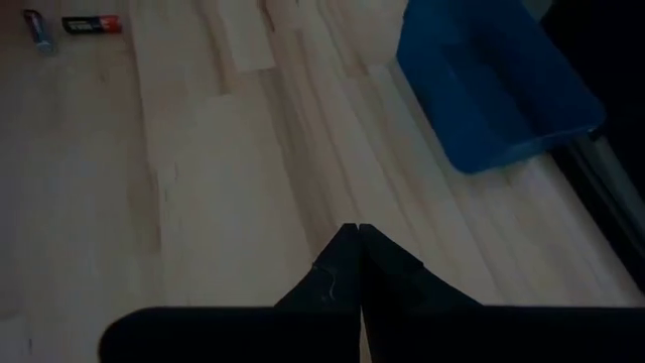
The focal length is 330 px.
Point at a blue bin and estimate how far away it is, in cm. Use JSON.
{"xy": [507, 100], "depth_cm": 36.3}
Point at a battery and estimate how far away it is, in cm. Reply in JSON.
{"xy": [102, 24], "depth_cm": 32.4}
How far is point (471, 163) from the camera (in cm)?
29.9
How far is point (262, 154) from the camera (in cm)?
29.9
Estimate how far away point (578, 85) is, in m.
0.30
